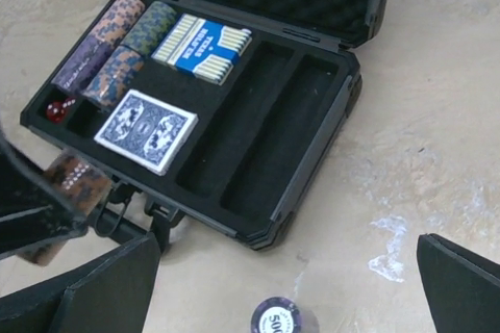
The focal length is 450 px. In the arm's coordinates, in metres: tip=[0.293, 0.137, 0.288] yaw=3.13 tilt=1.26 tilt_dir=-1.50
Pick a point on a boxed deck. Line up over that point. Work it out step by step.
Boxed deck: pixel (203, 48)
Where the gripper would land: (368, 330)
Error right in the picture ≈ -0.143 m
Error up in the picture ≈ 0.273 m
Picture right, in the arm's axes = (cos(yaw), sin(yaw)) = (cos(3.13), sin(3.13)) = (-1.000, 0.012)
Picture up, in the arm's axes = (-sin(yaw), cos(yaw)) = (-0.012, -1.000)
Move = error right * picture right + error up * picture up = -0.143 * (-1.000, 0.012) + 0.273 * (-0.012, -1.000) = (0.140, -0.275) m
New position = tip + move = (0.293, 0.137) + (0.140, -0.275) = (0.433, -0.138) m
Distance to move = sqrt(0.140^2 + (-0.275)^2) = 0.309 m
Lined up before the move (within 0.02 m)? 0.309 >= 0.02, so no
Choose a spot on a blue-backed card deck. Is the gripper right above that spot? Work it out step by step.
Blue-backed card deck: pixel (146, 130)
Where the gripper would land: (368, 330)
Error right in the picture ≈ -0.198 m
Error up in the picture ≈ 0.183 m
Picture right, in the arm's axes = (cos(yaw), sin(yaw)) = (cos(3.13), sin(3.13)) = (-1.000, 0.012)
Picture up, in the arm's axes = (-sin(yaw), cos(yaw)) = (-0.012, -1.000)
Move = error right * picture right + error up * picture up = -0.198 * (-1.000, 0.012) + 0.183 * (-0.012, -1.000) = (0.196, -0.185) m
New position = tip + move = (0.293, 0.137) + (0.196, -0.185) = (0.489, -0.048) m
Distance to move = sqrt(0.196^2 + (-0.185)^2) = 0.270 m
Lined up (within 0.02 m)? 0.270 >= 0.02, so no
